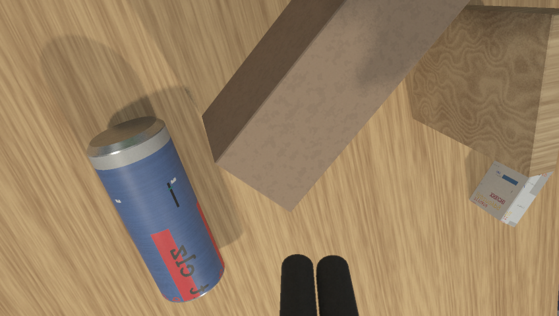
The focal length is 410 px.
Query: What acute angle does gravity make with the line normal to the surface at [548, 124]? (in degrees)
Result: 0 deg
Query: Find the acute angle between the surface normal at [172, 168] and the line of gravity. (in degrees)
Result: 55 deg
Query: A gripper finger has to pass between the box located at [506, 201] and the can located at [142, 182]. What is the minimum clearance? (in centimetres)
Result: 24.5 centimetres
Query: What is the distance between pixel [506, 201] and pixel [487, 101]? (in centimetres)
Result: 14.8 centimetres
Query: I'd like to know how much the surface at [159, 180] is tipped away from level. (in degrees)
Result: 28 deg
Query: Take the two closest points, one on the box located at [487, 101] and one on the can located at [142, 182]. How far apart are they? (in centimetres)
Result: 19.2 centimetres
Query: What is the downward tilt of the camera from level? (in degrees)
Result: 64 deg
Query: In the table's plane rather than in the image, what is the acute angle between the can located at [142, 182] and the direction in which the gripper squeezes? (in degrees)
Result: 73 deg
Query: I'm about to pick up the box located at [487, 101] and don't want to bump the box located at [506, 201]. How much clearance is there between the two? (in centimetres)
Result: 9.2 centimetres
